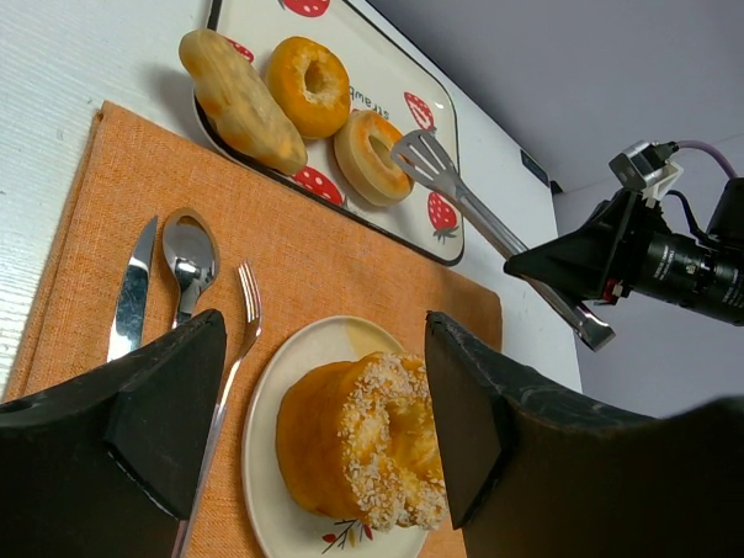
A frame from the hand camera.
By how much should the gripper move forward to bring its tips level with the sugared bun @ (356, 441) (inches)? 0.6in
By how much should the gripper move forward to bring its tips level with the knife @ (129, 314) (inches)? 3.0in
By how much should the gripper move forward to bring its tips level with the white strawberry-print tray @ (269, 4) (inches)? 15.7in
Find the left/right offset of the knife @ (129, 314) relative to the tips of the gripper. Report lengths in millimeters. left: 119mm
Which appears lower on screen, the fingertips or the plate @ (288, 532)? the plate @ (288, 532)
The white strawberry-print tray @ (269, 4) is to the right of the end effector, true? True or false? false
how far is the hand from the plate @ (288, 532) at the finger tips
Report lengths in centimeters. 23.3cm
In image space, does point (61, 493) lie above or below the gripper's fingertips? below
